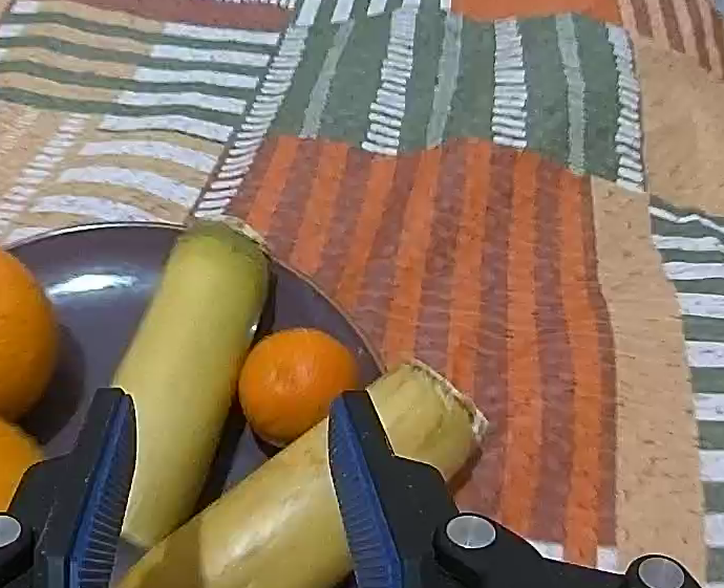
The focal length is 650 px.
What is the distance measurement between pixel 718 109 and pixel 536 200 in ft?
0.58

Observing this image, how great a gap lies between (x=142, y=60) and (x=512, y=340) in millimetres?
277

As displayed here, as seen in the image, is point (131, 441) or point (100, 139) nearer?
point (131, 441)

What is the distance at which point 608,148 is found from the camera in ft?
1.02

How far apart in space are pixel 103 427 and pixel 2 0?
422 mm

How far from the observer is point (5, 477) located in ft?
0.47

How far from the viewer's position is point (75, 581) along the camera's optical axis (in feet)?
0.22

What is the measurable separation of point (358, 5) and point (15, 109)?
8.93 inches

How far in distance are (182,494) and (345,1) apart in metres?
0.35

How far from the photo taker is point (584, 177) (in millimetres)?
300

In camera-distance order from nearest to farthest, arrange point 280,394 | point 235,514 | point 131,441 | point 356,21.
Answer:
point 131,441, point 235,514, point 280,394, point 356,21

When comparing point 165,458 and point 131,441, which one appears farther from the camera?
point 165,458

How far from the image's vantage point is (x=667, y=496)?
7.79 inches

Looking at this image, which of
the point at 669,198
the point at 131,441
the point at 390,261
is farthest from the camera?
the point at 669,198

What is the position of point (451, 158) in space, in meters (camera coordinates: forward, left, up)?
(0.288, -0.042, 0.060)

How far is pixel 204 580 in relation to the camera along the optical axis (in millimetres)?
141

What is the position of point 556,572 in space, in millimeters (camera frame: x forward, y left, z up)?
(78, -27, -36)

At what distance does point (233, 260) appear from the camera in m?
0.21

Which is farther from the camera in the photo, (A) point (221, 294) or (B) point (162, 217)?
(B) point (162, 217)

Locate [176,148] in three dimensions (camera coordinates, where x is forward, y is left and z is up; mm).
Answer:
(311, 92, 73)

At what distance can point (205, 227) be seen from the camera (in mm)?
217

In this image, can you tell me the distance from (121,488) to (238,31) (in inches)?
14.00

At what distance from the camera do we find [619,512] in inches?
7.66
